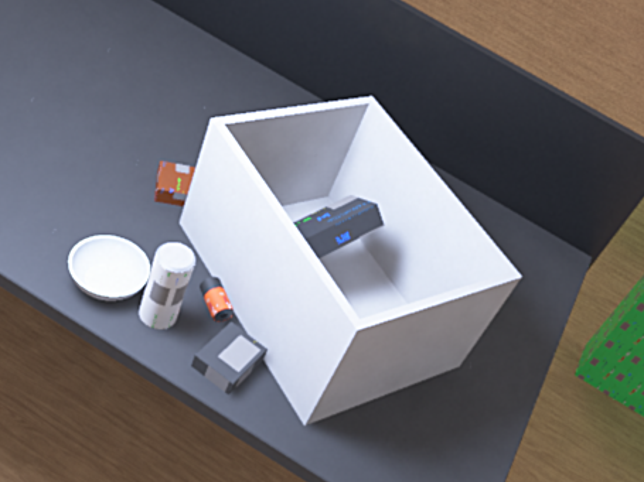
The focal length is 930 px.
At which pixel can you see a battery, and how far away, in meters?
(217, 298), 1.373 meters

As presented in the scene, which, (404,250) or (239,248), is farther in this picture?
(404,250)

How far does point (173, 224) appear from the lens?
4.898 feet

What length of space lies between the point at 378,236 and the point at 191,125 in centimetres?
40.1

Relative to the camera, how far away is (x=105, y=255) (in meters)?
1.39

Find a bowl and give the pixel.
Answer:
(108, 267)

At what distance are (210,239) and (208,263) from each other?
4.2cm

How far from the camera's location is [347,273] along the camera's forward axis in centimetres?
153.5

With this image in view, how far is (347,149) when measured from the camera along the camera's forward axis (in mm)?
1571

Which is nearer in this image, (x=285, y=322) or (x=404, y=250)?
(x=285, y=322)

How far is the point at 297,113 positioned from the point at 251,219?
0.21 metres

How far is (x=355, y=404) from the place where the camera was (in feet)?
4.45

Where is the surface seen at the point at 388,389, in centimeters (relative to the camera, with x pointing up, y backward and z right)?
(-21.9, -138.1, 9.8)

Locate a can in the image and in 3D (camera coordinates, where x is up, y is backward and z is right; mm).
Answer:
(167, 286), at (-61, -1272, -209)

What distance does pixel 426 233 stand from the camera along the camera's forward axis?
4.778 ft

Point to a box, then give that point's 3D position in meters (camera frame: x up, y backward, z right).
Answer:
(230,358), at (-0.164, -1.312, -0.128)

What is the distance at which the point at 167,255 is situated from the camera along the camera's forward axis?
4.141 ft

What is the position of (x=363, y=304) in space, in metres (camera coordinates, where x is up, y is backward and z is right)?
(-0.102, -1.498, 0.066)

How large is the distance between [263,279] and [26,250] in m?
0.35

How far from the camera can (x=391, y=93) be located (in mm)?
1789
